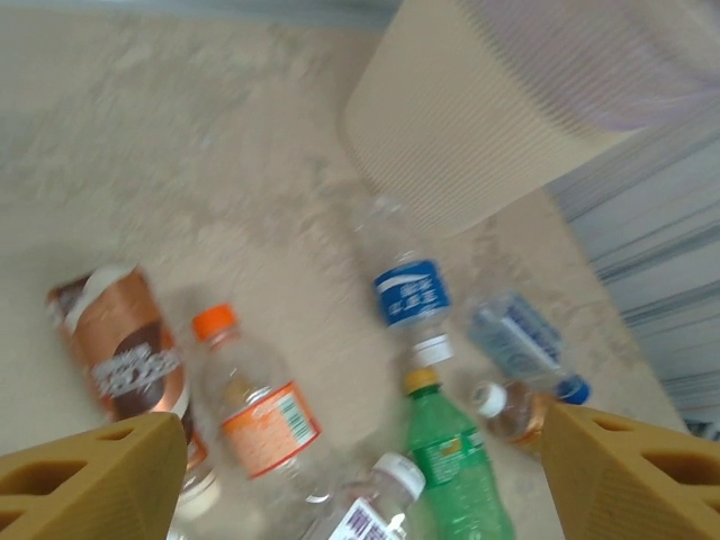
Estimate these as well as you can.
Would sliding the green bottle at pixel 446,449 a little rightward in the image bring it nearer to the blue cap at pixel 574,390?
yes
Is the blue cap at pixel 574,390 inside a full-height crop that spans from the image's left edge to the gripper?
no
